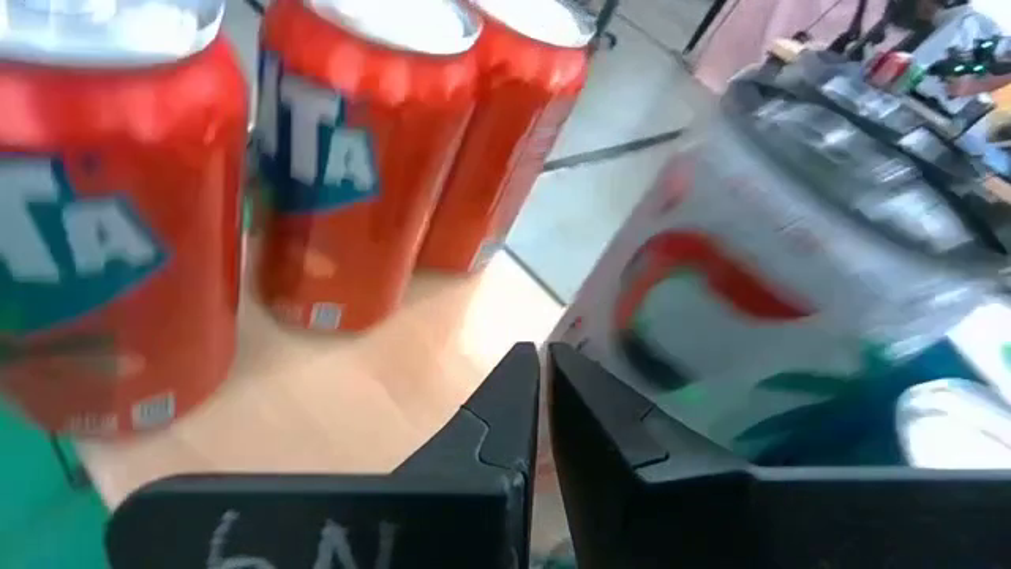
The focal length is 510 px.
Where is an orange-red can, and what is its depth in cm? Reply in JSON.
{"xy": [367, 62], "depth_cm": 13.0}
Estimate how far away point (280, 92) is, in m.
0.135
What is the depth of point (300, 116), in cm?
13.6
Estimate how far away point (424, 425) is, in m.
0.196
